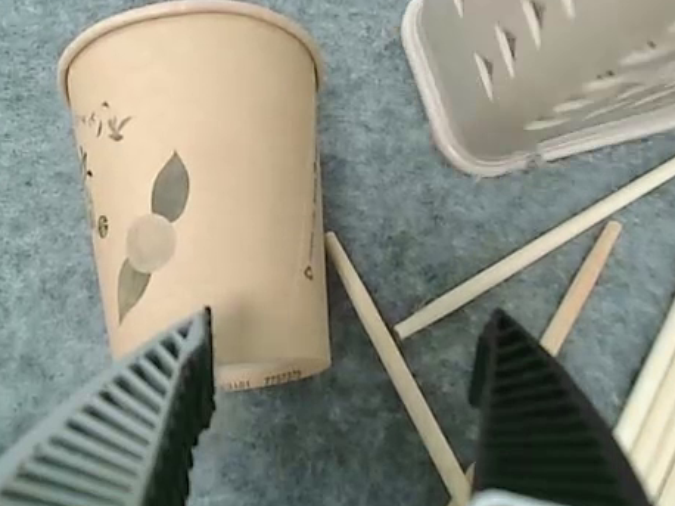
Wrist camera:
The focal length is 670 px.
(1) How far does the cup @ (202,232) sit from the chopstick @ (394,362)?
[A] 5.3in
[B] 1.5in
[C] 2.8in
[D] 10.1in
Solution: C
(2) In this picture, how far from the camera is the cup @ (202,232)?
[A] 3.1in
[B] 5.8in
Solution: B
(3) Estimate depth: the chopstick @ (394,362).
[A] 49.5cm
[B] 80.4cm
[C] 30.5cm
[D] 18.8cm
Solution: D
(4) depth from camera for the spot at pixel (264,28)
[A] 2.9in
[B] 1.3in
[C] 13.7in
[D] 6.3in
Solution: D
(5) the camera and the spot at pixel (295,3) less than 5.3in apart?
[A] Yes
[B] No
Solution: B
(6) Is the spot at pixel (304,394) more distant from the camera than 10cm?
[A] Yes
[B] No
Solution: A
